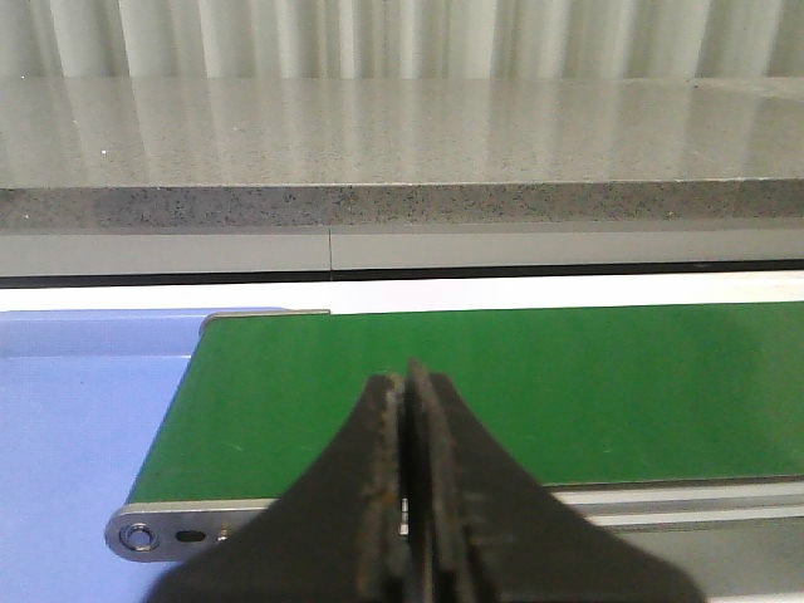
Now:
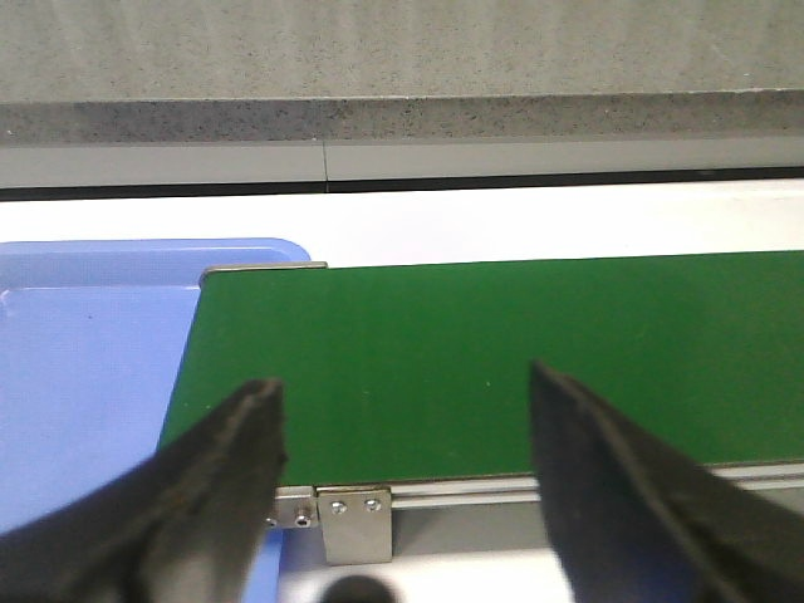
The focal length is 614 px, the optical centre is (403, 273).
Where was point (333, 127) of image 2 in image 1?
[339, 212]
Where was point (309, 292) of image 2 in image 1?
[312, 334]
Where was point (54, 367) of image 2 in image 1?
[37, 427]
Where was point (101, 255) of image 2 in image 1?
[100, 322]
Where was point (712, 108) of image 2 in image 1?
[700, 197]
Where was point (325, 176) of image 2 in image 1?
[330, 265]
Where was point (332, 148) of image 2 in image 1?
[337, 237]
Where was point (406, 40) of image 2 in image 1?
[408, 148]
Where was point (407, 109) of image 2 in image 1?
[410, 196]
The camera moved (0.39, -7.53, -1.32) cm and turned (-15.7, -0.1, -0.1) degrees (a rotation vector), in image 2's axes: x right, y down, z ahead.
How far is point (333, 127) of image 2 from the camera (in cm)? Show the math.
Same point in image 1: (339, 212)
Lens distortion: small
Without the rotation = (339, 212) rotated by (15.7, 0.1, 0.1) degrees = (336, 33)
Shift in y = 33 - 127 = -94 px
Pixels from centre = 33 - 273 = -240 px
Depth = (focal length × move down - pixels from centre × move ahead) / shift = (614 × (-7.53) - (-240) × (-1.32)) / (-94) = (-4623.42 - 316.8) / (-94) = -4940.22 / (-94) = 52.6 cm
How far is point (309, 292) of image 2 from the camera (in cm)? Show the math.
Same point in image 1: (312, 334)
Lens distortion: small
Without the rotation = (312, 334) rotated by (15.7, 0.1, 0.1) degrees = (312, 164)
Shift in y = 164 - 292 = -128 px
Pixels from centre = 164 - 273 = -109 px
Depth = (focal length × move down - pixels from centre × move ahead) / shift = (614 × (-7.53) - (-109) × (-1.32)) / (-128) = (-4623.42 - 143.88) / (-128) = -4767.3 / (-128) = 37.2 cm
